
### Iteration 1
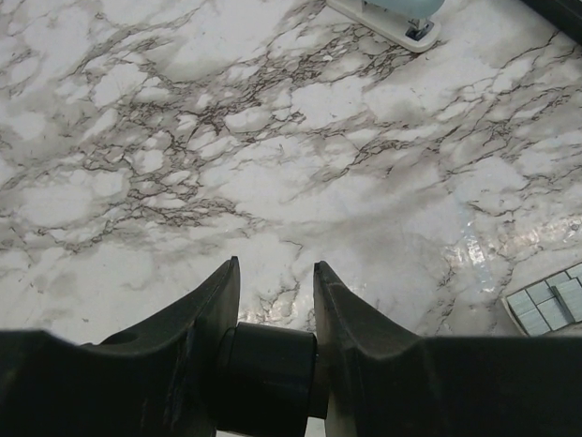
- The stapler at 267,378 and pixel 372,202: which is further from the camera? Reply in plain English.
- I'd go with pixel 372,202.
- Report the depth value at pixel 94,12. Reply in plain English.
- That's 39 cm.
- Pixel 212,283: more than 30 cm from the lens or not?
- No
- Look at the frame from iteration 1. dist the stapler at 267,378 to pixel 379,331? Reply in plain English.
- I'd say 4 cm.
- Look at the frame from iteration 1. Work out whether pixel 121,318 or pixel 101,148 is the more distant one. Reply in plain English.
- Pixel 101,148 is deeper.

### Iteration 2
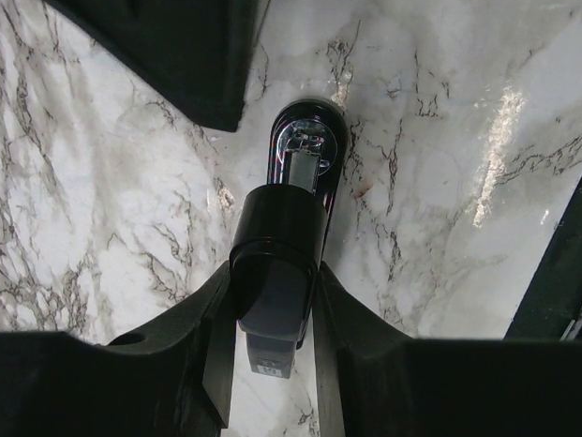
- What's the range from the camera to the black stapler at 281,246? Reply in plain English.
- Its depth is about 11 cm.

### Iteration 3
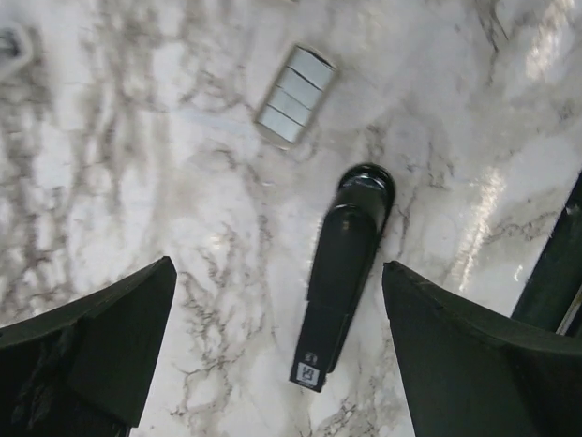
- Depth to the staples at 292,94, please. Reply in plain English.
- 22 cm.
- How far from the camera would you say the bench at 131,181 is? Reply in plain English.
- 28 cm, roughly.

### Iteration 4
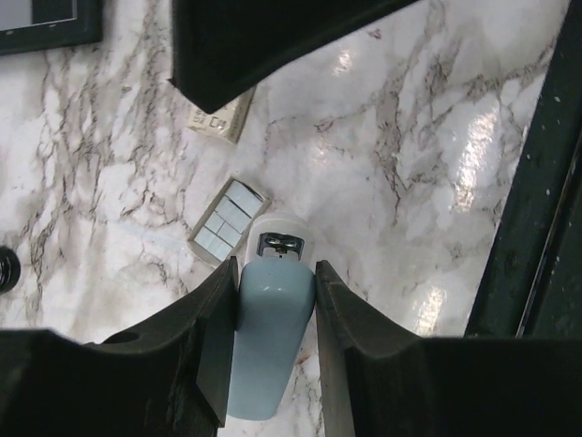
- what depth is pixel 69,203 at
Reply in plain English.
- Around 28 cm.
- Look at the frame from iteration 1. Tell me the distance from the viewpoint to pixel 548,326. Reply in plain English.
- Somewhere near 21 cm.
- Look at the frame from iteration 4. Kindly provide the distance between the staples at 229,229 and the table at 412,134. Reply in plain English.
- 14 cm
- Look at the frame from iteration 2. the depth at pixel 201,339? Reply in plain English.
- Maybe 7 cm.
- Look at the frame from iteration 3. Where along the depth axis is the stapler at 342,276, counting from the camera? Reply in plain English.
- That's 18 cm.
